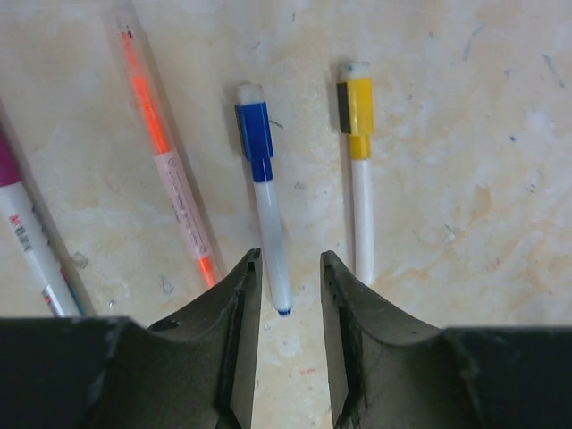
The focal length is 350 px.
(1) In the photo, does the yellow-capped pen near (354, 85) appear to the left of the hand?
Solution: nope
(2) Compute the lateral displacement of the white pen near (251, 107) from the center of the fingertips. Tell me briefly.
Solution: About 1.7 cm to the left.
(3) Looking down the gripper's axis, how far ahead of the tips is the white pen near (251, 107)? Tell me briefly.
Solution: Roughly 3.9 cm ahead of the tips.
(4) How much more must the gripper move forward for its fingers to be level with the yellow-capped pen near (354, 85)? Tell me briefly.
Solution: Around 5.4 cm forward.
